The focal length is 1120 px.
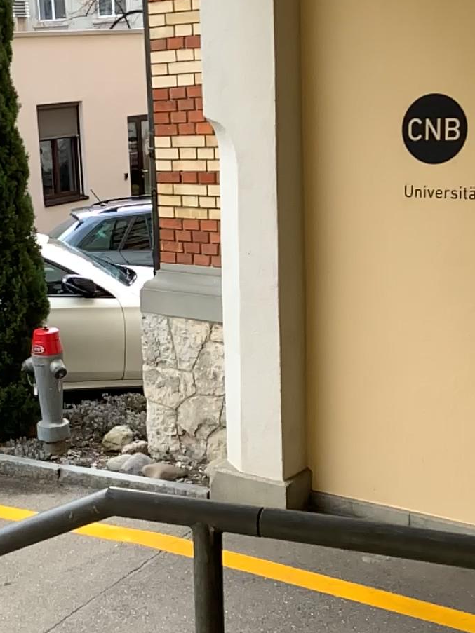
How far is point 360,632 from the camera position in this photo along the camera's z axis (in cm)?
490

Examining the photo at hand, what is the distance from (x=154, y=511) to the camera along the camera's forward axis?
5.17 ft

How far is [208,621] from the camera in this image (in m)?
1.59

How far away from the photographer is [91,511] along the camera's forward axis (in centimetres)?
168
